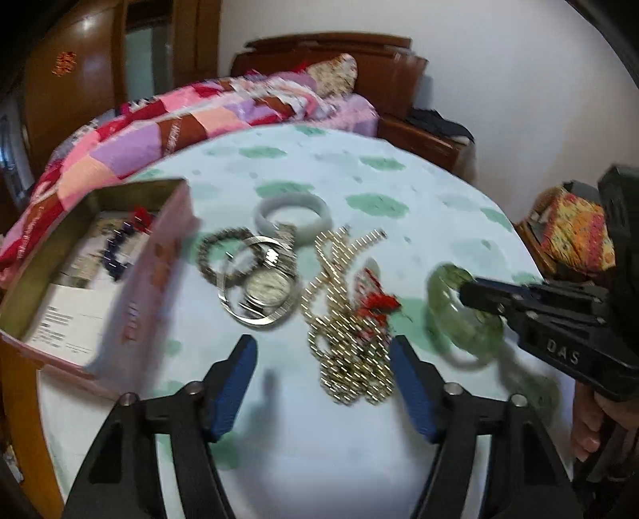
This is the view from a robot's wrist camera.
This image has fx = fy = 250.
Report the depth value at pixel 263,289. Measure in cm.
Answer: 16.5
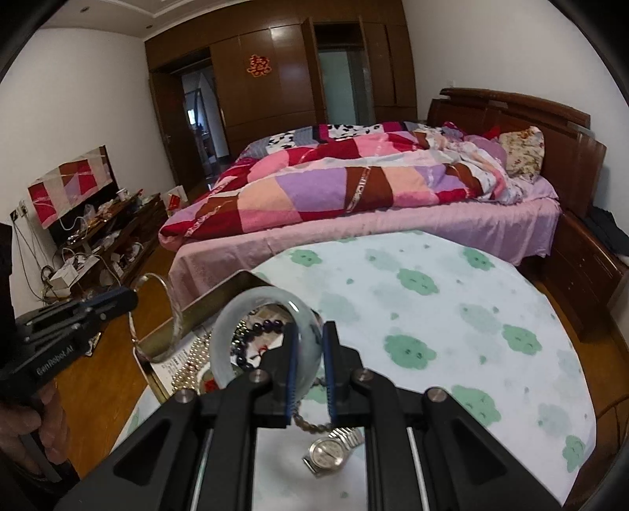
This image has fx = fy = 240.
Report the depth value at pixel 332,152. Measure in cm.
Answer: 101.1
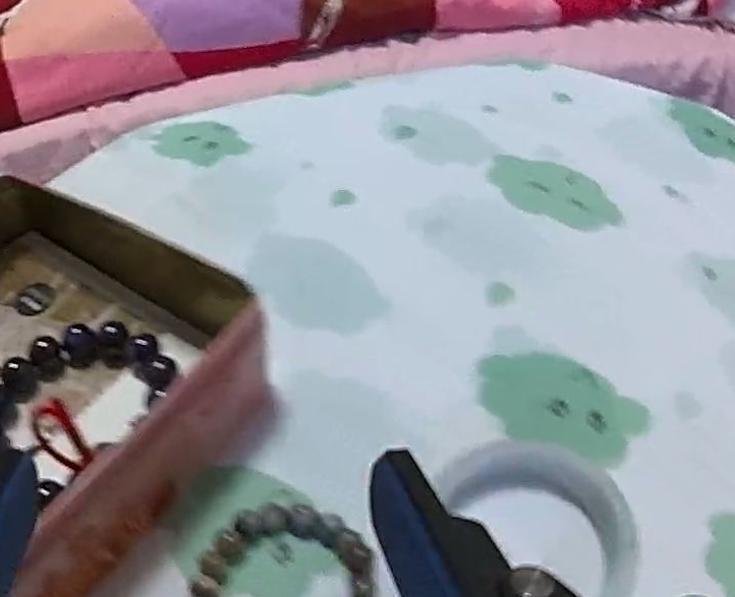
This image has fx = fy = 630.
Report the depth value at pixel 661,278. Measure in cm.
Answer: 25.3
